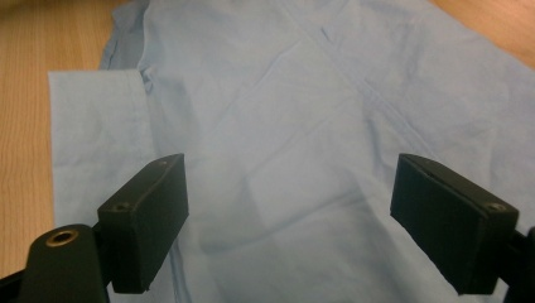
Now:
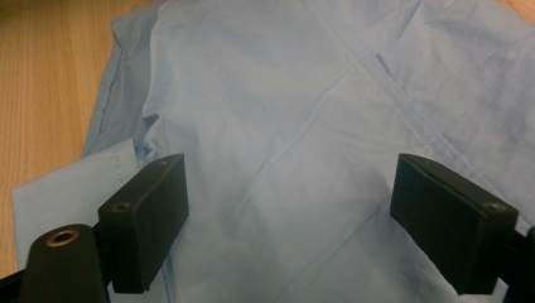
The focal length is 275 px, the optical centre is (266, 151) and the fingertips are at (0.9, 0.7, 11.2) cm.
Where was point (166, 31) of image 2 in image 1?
[156, 12]
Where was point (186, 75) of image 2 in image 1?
[172, 46]
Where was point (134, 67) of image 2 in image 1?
[129, 42]
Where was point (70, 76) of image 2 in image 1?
[76, 52]
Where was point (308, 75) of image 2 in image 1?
[269, 45]
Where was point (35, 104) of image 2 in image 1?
[47, 64]
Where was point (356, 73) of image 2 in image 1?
[305, 43]
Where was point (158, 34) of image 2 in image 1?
[149, 15]
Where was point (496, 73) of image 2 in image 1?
[402, 35]
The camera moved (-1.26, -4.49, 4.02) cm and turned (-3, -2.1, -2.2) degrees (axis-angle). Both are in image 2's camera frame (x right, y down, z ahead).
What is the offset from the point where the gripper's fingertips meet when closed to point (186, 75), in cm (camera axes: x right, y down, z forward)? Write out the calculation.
Same point in image 1: (172, 46)
Lens distortion: small
Without the rotation = (172, 46) rotated by (3, 2.1, 2.2) degrees = (186, 27)
Disparity in y = 27 - 75 = -48 px
Pixels from centre = 27 - 151 = -124 px
Depth = (focal length * move down - pixels from centre * move ahead) / disparity = (275 * (-4.49) - (-124) * 4.02) / (-48) = (-1234.75 - (-498.48)) / (-48) = -736.27 / (-48) = 15.3 cm
Right of the camera = (x - centre x) * depth / focal length = (186 - 266) * 15.3 / 275 = -4.5 cm
Down from the camera = (y - centre y) * depth / focal length = (75 - 151) * 15.3 / 275 = -4.2 cm
From the fingertips = (right, down, depth) - fingertips = (-4.5, -4.2, 15.3) - (0.9, 0.7, 11.2) = (-5.4, -4.9, 4.1) cm
Between the fingers? no
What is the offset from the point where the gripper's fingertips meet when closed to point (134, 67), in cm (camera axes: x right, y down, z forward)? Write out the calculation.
Same point in image 1: (129, 42)
Lens distortion: small
Without the rotation = (129, 42) rotated by (3, 2.1, 2.2) degrees = (143, 22)
Disparity in y = 22 - 67 = -45 px
Pixels from centre = 22 - 151 = -129 px
Depth = (focal length * move down - pixels from centre * move ahead) / disparity = (275 * (-4.49) - (-129) * 4.02) / (-45) = (-1234.75 - (-518.58)) / (-45) = -716.17 / (-45) = 15.9 cm
Right of the camera = (x - centre x) * depth / focal length = (134 - 266) * 15.9 / 275 = -7.6 cm
Down from the camera = (y - centre y) * depth / focal length = (67 - 151) * 15.9 / 275 = -4.9 cm
From the fingertips = (right, down, depth) - fingertips = (-7.6, -4.9, 15.9) - (0.9, 0.7, 11.2) = (-8.5, -5.6, 4.7) cm
Between the fingers? no
